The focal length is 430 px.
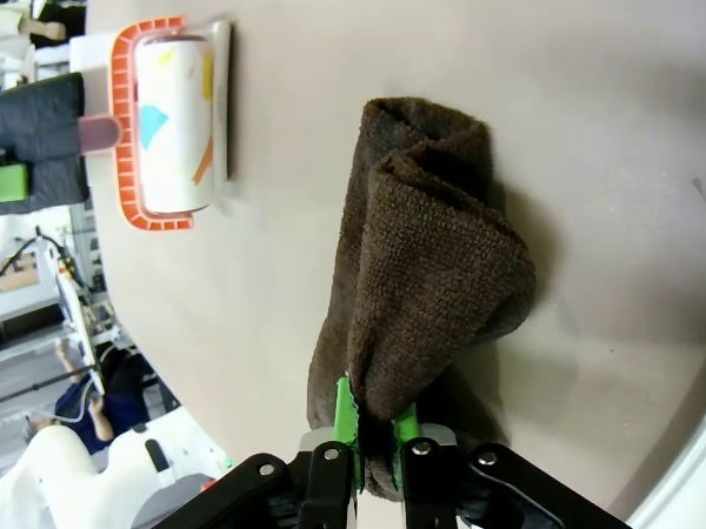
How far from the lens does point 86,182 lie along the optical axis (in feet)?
0.784

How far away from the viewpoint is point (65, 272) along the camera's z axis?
1.863m

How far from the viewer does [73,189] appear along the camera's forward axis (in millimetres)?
232

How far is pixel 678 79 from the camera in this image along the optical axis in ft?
0.303

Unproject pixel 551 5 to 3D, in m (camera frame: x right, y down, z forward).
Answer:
(0.065, -0.086, 0.113)

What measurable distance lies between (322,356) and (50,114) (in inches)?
8.72

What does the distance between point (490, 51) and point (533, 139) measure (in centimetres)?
3.6

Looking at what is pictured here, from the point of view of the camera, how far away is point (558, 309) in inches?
5.59

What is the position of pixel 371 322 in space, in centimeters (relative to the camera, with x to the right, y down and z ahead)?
(0.5, 1.7, 12.1)

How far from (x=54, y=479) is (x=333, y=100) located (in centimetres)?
68.8

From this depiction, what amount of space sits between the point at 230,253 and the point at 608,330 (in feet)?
0.824

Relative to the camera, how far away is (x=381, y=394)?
0.119 metres

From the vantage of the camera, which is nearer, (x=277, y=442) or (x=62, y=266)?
(x=277, y=442)

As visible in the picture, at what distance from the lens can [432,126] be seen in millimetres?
152

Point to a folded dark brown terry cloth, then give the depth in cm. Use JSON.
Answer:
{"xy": [424, 292], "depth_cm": 11.5}

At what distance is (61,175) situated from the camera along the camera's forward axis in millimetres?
225

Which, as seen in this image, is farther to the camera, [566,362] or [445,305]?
[566,362]

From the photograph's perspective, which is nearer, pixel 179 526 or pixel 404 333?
pixel 179 526
